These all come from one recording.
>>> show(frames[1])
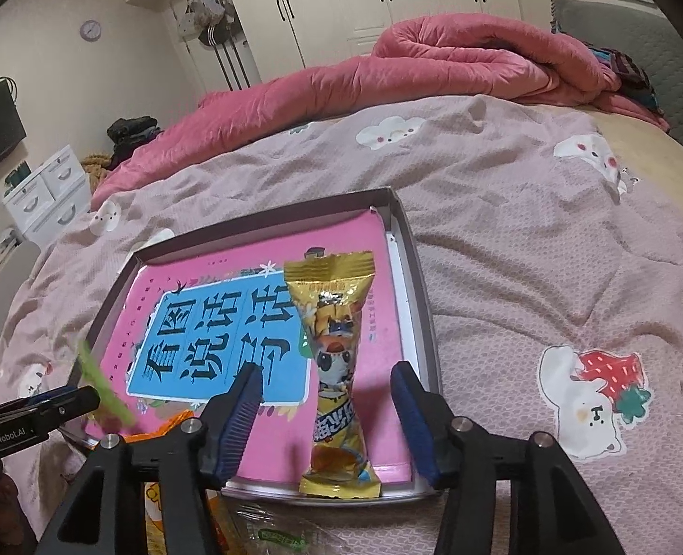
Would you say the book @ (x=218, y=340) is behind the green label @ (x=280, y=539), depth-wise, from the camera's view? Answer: Yes.
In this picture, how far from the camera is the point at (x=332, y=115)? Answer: 59.4 cm.
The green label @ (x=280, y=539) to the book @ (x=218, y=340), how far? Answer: 14.8 cm.
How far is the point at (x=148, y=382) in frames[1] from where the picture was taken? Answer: 18.5 cm.
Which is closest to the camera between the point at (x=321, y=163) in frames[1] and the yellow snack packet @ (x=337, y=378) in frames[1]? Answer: The yellow snack packet @ (x=337, y=378) in frames[1].
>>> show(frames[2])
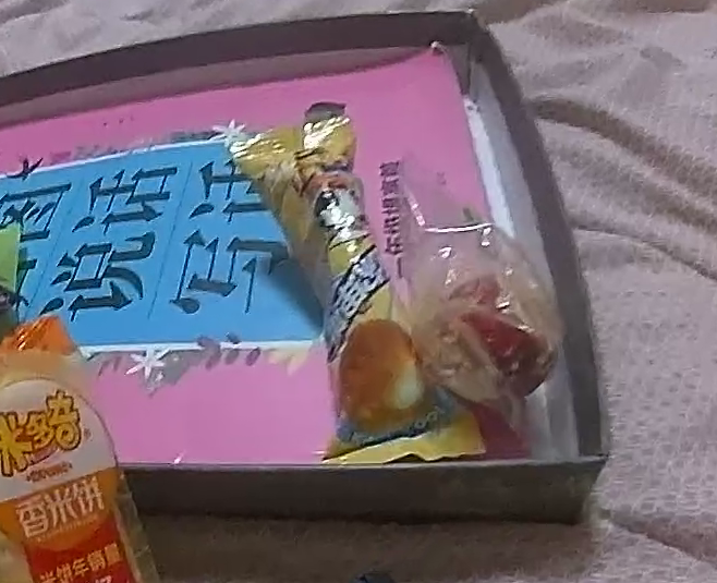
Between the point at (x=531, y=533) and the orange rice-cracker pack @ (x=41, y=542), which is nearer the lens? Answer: The orange rice-cracker pack @ (x=41, y=542).
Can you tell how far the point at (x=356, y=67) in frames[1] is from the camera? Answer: 53.6 cm.
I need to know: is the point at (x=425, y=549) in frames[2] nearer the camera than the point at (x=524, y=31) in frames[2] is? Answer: Yes.
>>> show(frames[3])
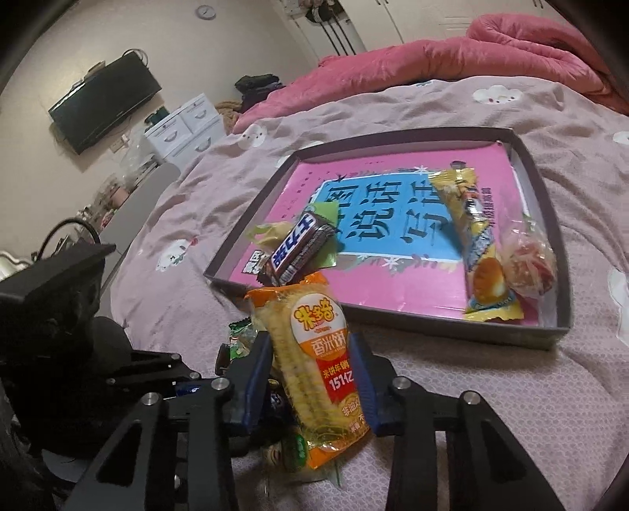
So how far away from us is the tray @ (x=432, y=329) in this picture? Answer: 12.2 cm.
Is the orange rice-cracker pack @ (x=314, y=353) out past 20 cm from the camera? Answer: No.
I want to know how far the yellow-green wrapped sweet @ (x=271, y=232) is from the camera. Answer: 22.0 cm.
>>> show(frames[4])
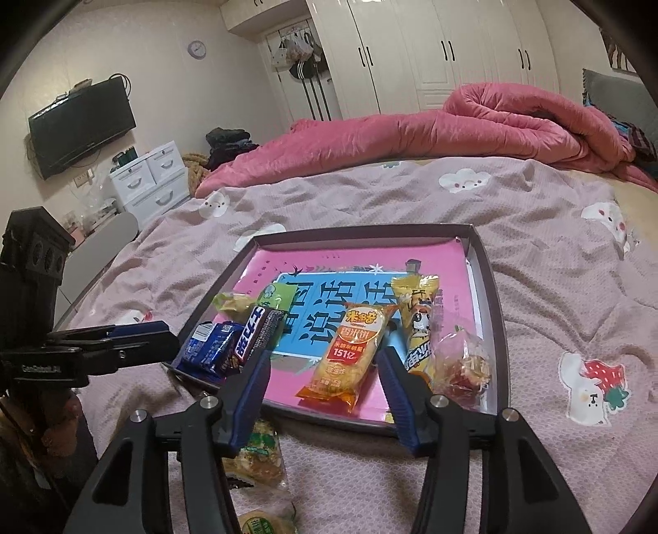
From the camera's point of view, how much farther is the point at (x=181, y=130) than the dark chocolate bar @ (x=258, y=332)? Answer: 134.6 cm.
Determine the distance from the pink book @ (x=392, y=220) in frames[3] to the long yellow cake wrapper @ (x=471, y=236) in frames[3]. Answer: 8.5 cm.
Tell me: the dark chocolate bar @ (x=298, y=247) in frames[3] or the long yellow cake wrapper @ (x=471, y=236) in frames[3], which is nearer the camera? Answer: The long yellow cake wrapper.
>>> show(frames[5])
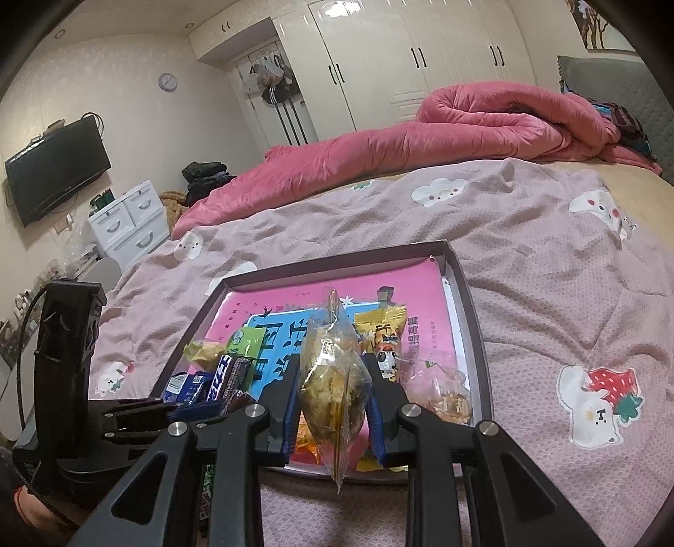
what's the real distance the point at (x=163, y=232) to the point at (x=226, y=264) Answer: 135.6 cm.
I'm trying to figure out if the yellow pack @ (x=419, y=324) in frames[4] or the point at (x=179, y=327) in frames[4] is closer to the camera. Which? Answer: The yellow pack @ (x=419, y=324) in frames[4].
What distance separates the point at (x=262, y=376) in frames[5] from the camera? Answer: 22.8 cm.
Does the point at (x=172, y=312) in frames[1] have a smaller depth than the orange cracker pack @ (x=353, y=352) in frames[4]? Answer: No.
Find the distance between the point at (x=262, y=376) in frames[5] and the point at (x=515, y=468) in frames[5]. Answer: 21.9 cm.
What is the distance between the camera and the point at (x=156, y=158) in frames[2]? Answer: 27.6 cm.
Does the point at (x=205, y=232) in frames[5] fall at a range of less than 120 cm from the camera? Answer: Yes.
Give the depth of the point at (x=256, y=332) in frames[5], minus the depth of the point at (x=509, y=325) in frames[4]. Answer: 8.4 cm.
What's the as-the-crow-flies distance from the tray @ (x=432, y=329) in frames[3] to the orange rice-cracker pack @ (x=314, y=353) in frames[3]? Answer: 6.9 cm.
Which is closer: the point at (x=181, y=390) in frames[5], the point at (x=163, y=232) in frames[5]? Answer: The point at (x=181, y=390) in frames[5].
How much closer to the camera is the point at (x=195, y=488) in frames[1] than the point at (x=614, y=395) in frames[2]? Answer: 13.3 cm.
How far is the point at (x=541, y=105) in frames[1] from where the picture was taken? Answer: 51.0 cm.
